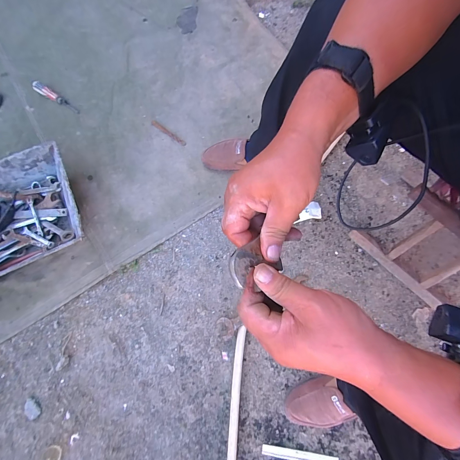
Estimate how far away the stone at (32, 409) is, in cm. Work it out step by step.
Edge pixels: (31, 397), (31, 420)
Actual size across the view ≈ 6.0 cm
Size in the image = 420 − 397 = 23 px
Focal length ≈ 260 px
Depth = focal length × actual size / size in the image = 260 × 6.0 / 23 = 67.8 cm
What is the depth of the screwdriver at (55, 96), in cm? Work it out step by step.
Edge pixels: (31, 83), (79, 110)
Actual size across the view ≈ 17.8 cm
Size in the image = √((79 − 31)² + (110 − 83)²) = 55 px
Depth = focal length × actual size / size in the image = 260 × 17.8 / 55 = 84.1 cm
